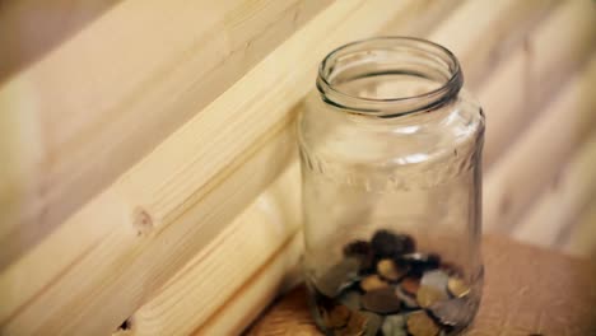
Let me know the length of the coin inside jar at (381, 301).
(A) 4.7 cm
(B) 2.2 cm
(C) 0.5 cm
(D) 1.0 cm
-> B
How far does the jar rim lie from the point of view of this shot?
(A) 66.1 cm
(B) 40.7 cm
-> A
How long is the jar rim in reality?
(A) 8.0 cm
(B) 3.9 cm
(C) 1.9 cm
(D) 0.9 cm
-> A
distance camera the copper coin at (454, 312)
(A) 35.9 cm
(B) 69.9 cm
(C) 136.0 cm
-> B
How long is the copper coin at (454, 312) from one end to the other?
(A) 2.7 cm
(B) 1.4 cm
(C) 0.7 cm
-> A
